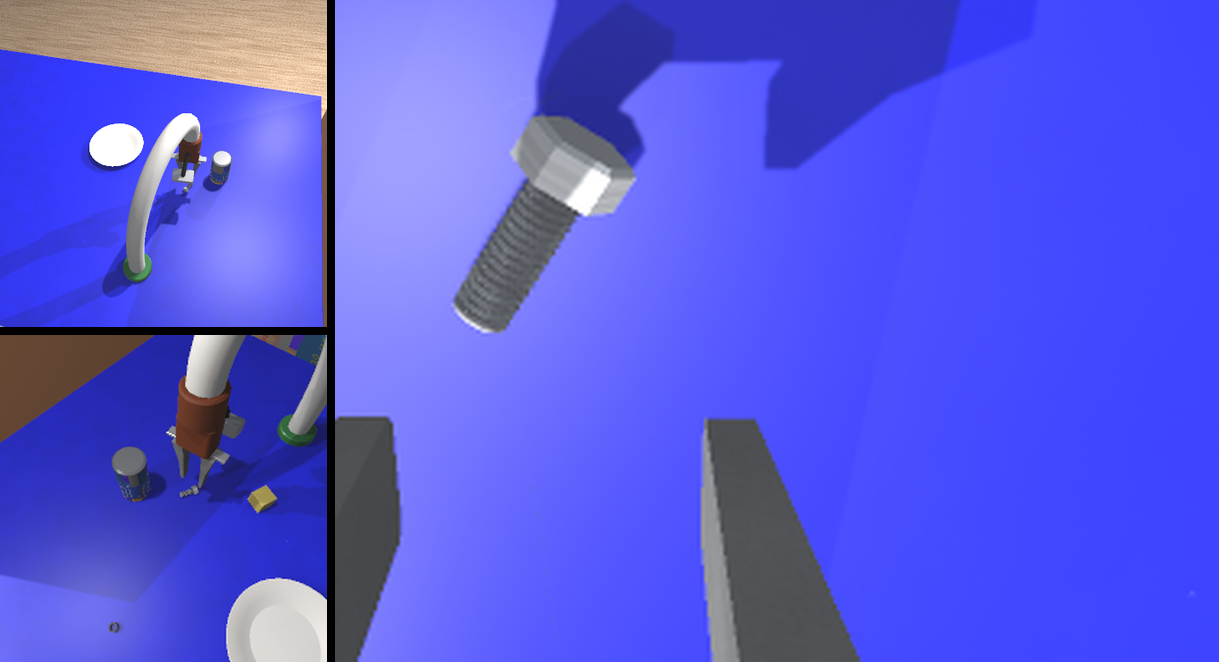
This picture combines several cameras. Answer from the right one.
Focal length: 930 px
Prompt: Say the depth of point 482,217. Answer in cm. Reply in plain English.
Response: The camera is separated from point 482,217 by 17.1 centimetres.

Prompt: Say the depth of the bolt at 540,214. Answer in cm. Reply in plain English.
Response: The camera is separated from the bolt at 540,214 by 15.8 centimetres.

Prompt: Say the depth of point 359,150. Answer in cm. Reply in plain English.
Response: The camera is separated from point 359,150 by 16.1 centimetres.

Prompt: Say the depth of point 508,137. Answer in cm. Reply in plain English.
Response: The camera is separated from point 508,137 by 16.5 centimetres.

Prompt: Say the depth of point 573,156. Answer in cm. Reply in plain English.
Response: The camera is separated from point 573,156 by 15.0 centimetres.

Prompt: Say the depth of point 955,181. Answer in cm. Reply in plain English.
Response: The camera is separated from point 955,181 by 18.5 centimetres.

